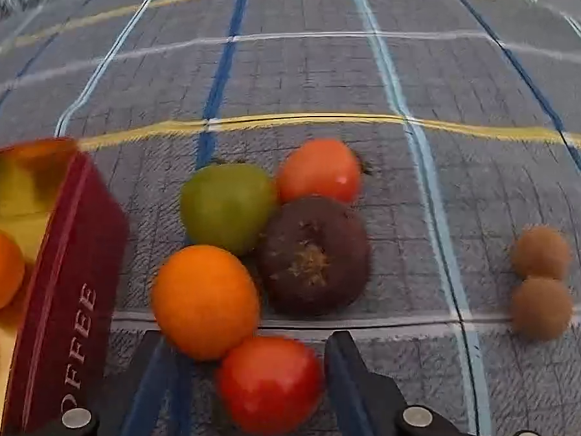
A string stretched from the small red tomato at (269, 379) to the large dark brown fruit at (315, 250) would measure 45 millimeters.
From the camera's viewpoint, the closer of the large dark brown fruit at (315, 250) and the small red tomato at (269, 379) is the small red tomato.
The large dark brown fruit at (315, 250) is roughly 38 millimeters across.
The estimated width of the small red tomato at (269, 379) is 31 millimeters.
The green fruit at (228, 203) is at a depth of 144 millimeters.
